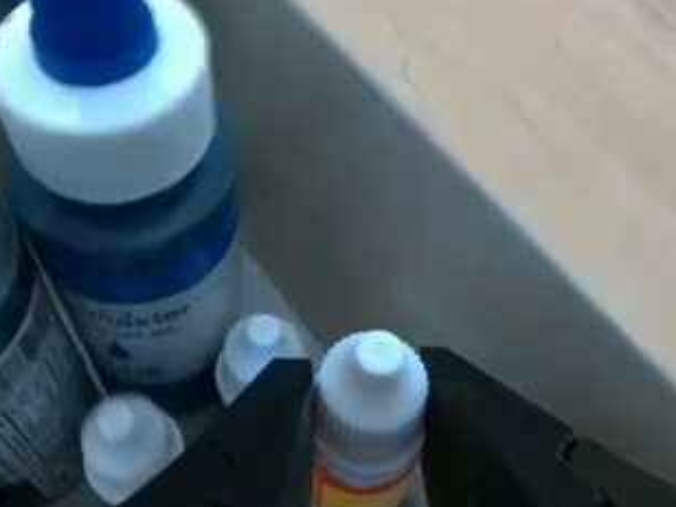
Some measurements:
the small white-capped bottle seen at x=367, y=431 range from camera - 8.8 cm.
the orange label seen at x=356, y=492 range from camera - 9.9 cm.
the spot at x=108, y=71 range from camera - 9.2 cm.
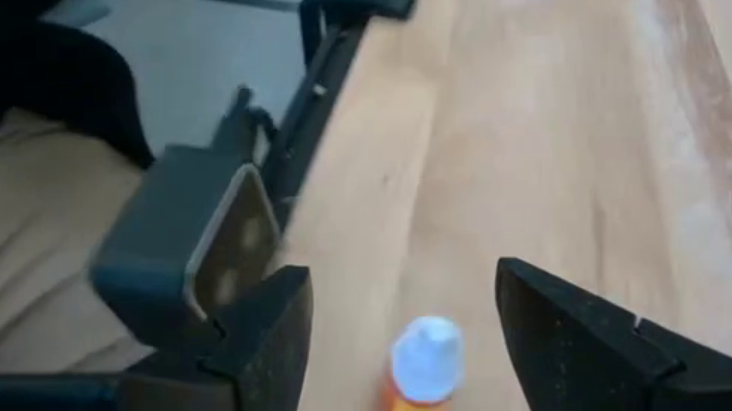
the orange food coloring bottle seen at x=422, y=369 range from camera - 11.0 cm.
the grey box seen at x=200, y=245 range from camera - 11.0 cm.
the spot at x=561, y=135 range from camera - 21.0 cm.
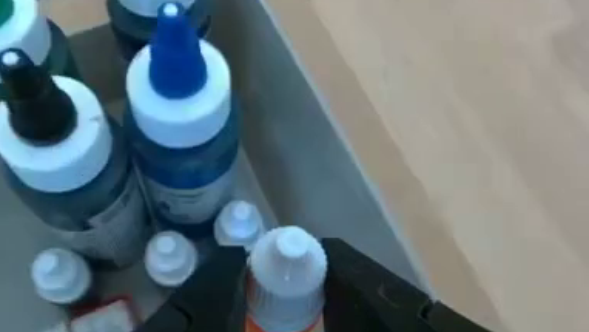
the spot at x=222, y=252 range from camera - 9.6 cm.
the spot at x=247, y=284 range from camera - 9.3 cm.
the spot at x=367, y=94 range from camera - 25.1 cm.
